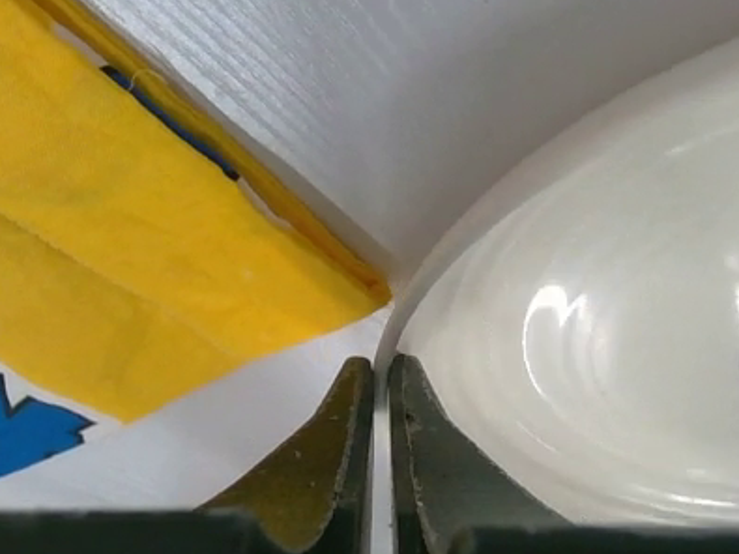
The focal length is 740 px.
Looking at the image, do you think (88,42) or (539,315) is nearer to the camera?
(88,42)

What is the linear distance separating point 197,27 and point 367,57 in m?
0.026

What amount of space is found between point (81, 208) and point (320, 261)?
46 millimetres

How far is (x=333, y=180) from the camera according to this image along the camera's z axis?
0.435 feet

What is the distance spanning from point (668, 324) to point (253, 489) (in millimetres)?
104

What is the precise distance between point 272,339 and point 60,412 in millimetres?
72

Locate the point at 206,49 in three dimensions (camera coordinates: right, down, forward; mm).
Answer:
(-25, -35, 113)

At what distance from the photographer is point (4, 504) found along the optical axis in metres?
0.255

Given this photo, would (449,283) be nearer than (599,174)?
No

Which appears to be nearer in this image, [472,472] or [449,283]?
[472,472]

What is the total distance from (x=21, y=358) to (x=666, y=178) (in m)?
0.151

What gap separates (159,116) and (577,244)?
3.08 inches

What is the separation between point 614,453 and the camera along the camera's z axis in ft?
0.623

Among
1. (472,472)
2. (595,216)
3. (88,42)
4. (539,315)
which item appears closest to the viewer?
(472,472)

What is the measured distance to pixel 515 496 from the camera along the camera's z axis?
0.081 metres

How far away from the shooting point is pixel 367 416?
0.359ft

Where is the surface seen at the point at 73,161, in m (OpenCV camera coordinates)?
(-0.051, -0.020, 0.129)

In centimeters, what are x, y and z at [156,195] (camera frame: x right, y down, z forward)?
(-3.9, -1.5, 13.5)

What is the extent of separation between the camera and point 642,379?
0.545 feet

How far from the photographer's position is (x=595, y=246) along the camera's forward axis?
0.451ft

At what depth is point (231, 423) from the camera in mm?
205

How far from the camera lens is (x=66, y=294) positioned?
0.159 m

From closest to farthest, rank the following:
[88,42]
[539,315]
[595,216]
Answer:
[88,42], [595,216], [539,315]
